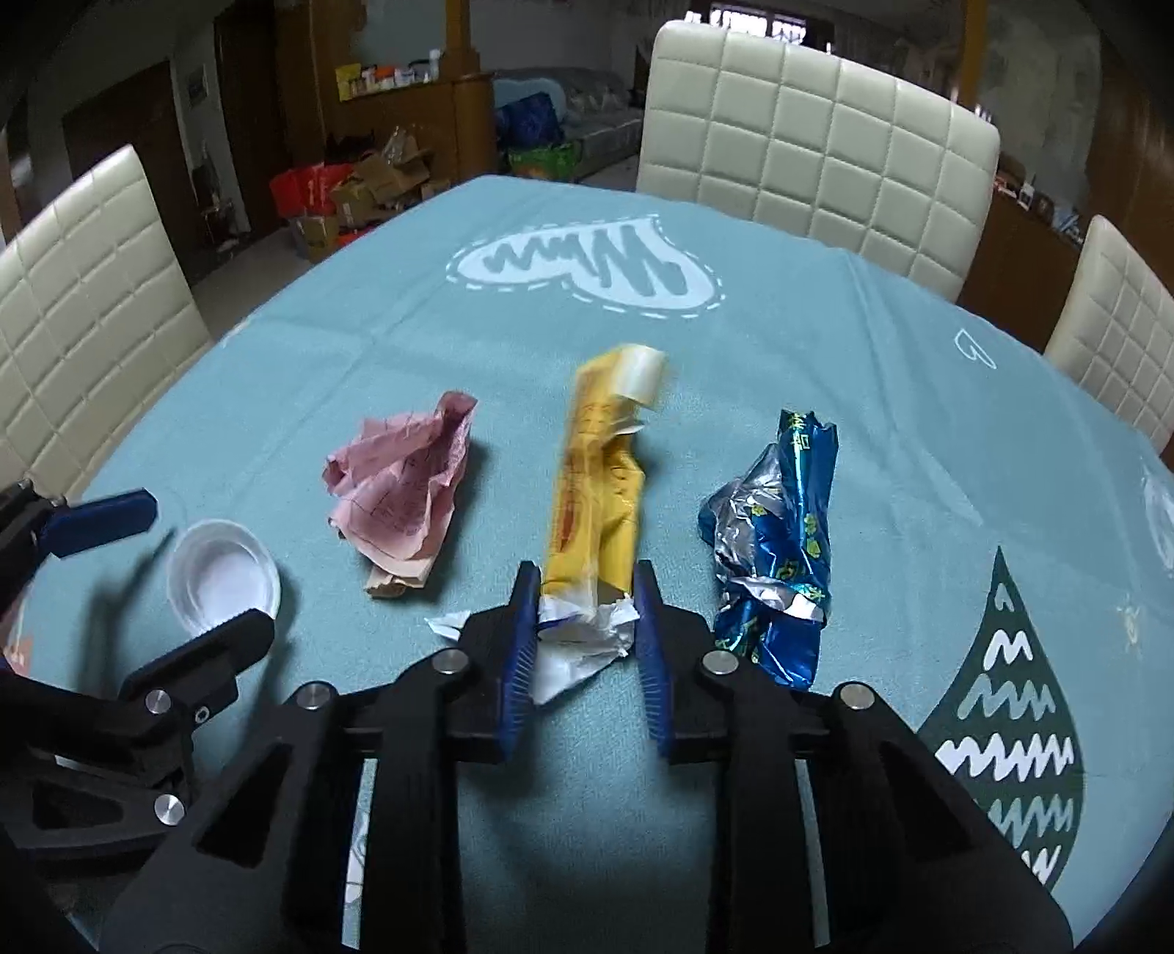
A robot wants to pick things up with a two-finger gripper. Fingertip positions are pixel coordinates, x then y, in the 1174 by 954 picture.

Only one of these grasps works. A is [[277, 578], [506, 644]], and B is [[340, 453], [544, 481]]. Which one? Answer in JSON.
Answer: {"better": "B", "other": "misses"}

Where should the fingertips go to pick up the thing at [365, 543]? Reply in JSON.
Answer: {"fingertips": [[301, 534], [525, 448]]}

